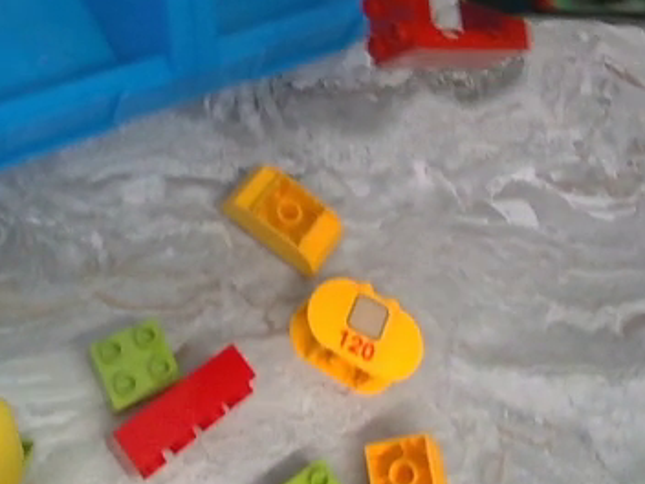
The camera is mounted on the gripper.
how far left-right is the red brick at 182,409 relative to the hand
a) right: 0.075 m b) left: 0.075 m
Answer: b
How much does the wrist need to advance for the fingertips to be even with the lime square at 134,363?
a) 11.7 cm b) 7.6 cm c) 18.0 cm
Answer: c
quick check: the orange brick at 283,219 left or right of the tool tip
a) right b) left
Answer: b
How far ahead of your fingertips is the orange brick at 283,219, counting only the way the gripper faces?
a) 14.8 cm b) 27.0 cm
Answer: b
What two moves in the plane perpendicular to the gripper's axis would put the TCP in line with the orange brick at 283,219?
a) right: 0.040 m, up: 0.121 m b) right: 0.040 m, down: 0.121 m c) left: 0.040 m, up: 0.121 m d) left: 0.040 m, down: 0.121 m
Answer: d
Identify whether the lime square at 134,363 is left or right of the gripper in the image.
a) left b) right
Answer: a
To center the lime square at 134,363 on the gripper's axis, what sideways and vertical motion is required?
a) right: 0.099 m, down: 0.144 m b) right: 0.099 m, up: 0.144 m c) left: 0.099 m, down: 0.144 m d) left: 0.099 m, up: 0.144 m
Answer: c
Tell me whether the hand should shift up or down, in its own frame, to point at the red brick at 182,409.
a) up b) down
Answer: b
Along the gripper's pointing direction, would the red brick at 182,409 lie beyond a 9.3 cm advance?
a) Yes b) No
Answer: a
